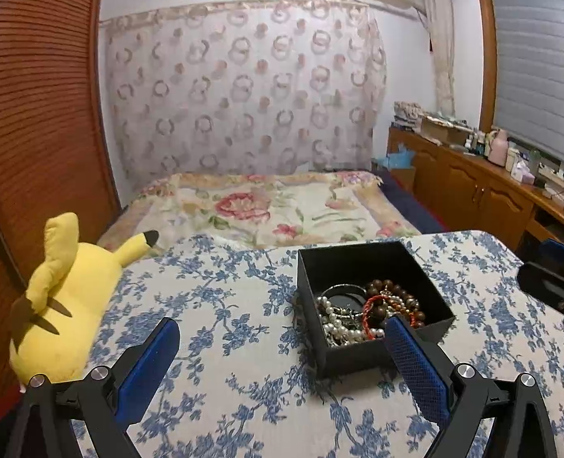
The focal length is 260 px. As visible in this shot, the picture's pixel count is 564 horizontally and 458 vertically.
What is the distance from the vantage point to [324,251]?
0.277m

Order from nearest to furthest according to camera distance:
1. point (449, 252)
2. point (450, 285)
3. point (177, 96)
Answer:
point (450, 285), point (449, 252), point (177, 96)

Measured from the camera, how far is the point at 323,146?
208.3 centimetres

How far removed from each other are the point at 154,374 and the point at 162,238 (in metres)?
0.859

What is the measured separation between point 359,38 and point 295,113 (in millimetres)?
893

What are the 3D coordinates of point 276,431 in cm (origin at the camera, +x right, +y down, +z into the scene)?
(-0.5, 16.1, 15.8)

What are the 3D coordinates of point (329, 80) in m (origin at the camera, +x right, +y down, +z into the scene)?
(0.378, -1.208, 1.806)

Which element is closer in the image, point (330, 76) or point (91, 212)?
point (91, 212)

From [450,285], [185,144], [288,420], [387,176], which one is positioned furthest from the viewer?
[185,144]

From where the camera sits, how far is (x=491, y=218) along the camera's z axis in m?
1.102

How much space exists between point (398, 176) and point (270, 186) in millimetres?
1058

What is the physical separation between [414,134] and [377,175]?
2.336ft

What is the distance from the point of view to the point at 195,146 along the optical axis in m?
1.924

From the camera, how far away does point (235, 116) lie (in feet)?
6.123

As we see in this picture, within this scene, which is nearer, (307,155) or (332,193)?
(332,193)

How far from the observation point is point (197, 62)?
1.591 m

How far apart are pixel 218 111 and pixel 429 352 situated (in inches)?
81.74

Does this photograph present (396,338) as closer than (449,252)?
Yes

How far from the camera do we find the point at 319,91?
1.851 meters

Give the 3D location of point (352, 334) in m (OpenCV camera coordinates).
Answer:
(0.066, 0.098, 0.219)

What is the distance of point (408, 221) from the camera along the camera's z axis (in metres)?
1.012

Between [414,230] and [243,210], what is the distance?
71.7cm

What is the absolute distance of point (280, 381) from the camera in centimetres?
19.9
